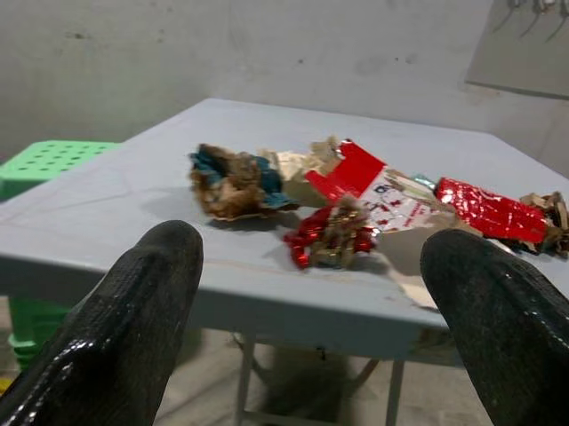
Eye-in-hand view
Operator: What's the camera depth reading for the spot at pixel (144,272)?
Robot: 6.9 cm
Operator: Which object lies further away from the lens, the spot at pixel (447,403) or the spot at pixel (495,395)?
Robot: the spot at pixel (447,403)
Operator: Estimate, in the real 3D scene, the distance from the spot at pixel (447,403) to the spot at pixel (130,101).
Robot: 122.0 cm
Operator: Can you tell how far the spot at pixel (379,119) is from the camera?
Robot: 93.9 cm
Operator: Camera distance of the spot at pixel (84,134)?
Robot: 99.0 cm
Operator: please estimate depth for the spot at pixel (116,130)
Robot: 98.0 cm
